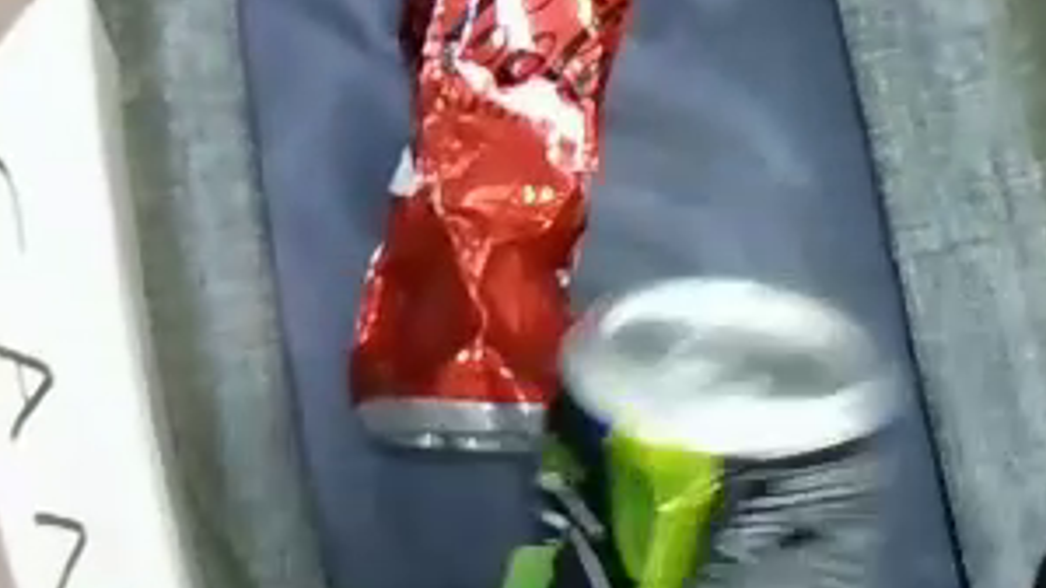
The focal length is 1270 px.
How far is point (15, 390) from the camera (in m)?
0.22
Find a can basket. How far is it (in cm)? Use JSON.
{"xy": [991, 85], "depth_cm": 32.2}
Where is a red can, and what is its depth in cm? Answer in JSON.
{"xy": [495, 159], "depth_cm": 26.4}
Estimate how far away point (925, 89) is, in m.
0.33
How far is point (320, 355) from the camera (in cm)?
28.8
